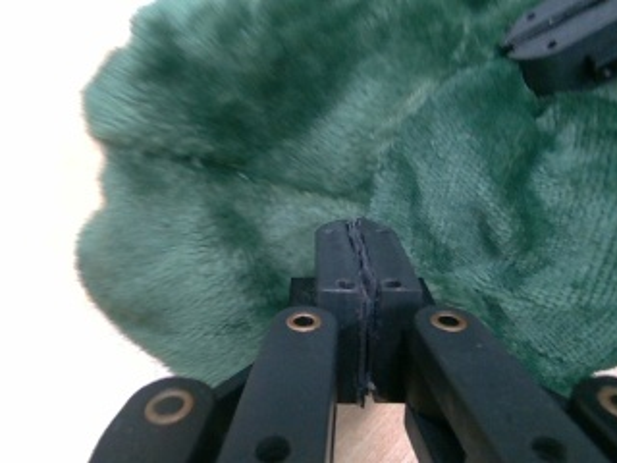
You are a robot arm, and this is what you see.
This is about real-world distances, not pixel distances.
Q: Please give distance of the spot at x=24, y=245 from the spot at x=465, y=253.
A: 13.6 cm
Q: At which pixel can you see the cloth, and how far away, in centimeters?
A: x=402, y=164, 12.9 cm
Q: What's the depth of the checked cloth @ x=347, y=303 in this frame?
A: Not in the image
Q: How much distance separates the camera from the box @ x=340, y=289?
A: Box not found
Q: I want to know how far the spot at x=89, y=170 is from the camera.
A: 14.5 cm
